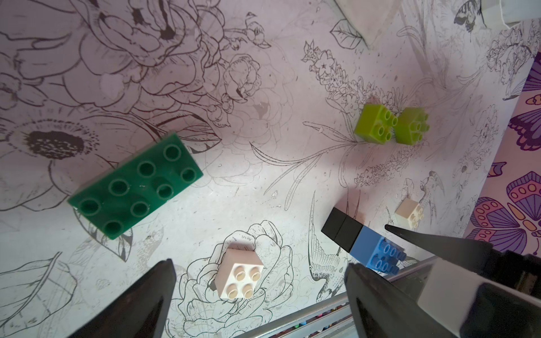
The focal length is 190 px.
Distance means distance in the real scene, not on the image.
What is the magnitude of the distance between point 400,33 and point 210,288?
313 mm

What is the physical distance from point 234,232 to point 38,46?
0.161 meters

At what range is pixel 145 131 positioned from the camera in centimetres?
12.1

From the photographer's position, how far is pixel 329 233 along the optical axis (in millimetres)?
219

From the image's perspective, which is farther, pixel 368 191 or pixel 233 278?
pixel 368 191

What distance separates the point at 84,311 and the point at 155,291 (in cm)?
10.5

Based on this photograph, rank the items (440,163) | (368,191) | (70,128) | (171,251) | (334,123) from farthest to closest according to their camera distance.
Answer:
(440,163), (368,191), (334,123), (171,251), (70,128)

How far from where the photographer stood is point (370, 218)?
27.0 centimetres

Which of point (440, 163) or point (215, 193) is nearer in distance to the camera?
point (215, 193)

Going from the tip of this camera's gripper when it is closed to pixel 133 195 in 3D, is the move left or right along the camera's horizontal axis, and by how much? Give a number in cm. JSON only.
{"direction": "left", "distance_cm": 7.4}

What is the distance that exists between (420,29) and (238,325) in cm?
37.2

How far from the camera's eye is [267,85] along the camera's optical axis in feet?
0.495

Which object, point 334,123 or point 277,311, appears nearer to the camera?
point 334,123

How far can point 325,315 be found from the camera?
0.279 metres

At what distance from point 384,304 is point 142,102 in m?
0.152

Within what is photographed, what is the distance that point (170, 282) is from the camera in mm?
92

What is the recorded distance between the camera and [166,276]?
0.088m

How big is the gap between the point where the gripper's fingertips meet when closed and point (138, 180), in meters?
0.084

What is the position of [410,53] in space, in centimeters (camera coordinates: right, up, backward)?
(17.3, 12.4, -22.1)

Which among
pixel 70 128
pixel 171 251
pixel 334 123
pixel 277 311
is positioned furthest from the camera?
pixel 277 311

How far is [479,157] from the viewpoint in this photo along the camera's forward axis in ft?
1.352

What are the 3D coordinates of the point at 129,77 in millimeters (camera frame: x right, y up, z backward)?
(-77, 49, -111)

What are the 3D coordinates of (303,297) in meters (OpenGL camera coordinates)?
(0.053, -0.158, -0.243)

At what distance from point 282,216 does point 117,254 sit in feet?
0.445

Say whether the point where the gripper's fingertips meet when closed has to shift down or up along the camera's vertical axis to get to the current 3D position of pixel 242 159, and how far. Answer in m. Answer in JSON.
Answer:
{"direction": "up", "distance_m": 0.056}

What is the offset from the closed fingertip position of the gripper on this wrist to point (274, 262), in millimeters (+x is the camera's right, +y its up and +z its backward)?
(14, -47, -109)

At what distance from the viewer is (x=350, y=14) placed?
0.536 ft
